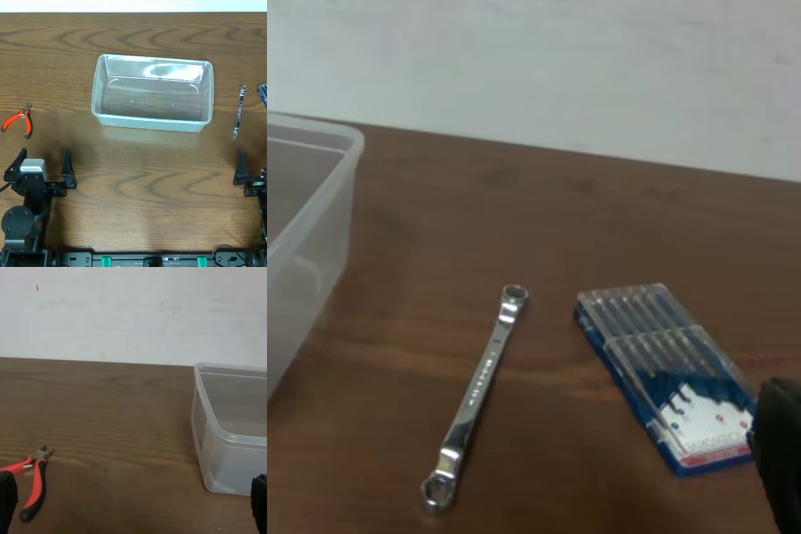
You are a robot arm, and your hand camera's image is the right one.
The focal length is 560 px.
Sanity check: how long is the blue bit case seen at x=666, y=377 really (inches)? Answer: ~5.3 inches.
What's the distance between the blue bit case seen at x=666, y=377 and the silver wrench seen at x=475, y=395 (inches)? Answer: ~4.5 inches.
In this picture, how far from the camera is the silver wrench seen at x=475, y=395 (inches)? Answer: ~12.4 inches.
